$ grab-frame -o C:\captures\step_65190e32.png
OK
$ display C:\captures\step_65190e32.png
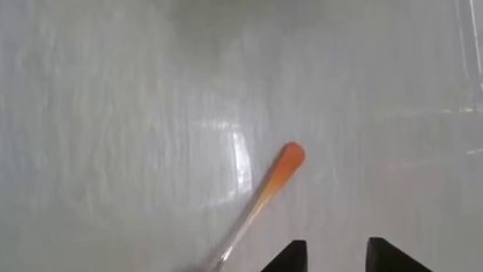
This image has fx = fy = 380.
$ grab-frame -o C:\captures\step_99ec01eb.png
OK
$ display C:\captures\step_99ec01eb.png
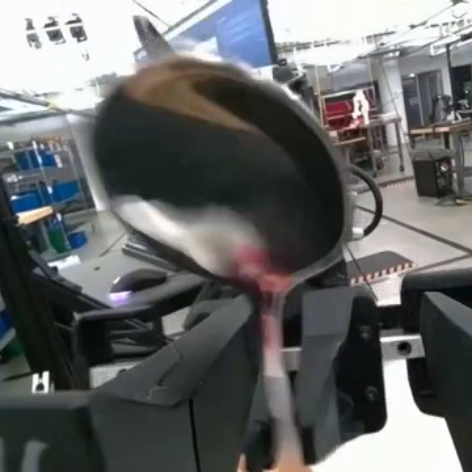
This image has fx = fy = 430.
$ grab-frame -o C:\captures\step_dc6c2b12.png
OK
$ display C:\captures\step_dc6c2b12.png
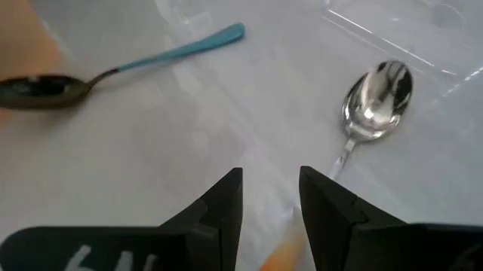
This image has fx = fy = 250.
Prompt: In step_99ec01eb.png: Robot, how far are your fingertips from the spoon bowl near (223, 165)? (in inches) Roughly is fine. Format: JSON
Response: {"estimate_in": 2}

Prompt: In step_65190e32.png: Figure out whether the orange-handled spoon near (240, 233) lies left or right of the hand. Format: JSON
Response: {"estimate": "left"}

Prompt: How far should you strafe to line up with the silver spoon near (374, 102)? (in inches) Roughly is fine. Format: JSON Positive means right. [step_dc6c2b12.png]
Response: {"right_in": 3}

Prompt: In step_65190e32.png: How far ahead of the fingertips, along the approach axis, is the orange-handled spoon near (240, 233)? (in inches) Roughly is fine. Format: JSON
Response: {"estimate_in": 6}

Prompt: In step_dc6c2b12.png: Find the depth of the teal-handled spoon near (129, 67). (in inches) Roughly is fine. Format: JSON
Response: {"estimate_in": 8}

